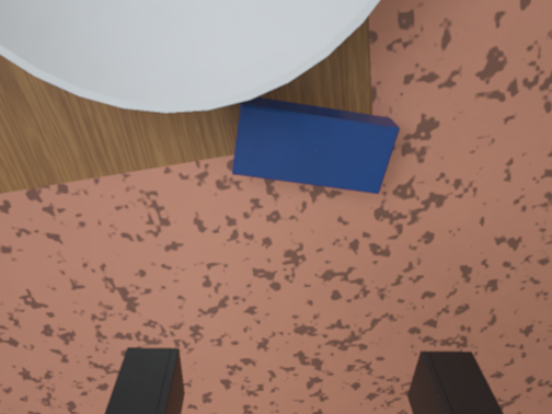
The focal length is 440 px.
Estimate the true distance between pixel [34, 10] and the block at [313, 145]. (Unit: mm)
125
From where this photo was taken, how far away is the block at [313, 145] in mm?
209
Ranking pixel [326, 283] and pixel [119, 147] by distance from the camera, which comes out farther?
pixel [326, 283]
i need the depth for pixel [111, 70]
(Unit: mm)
170
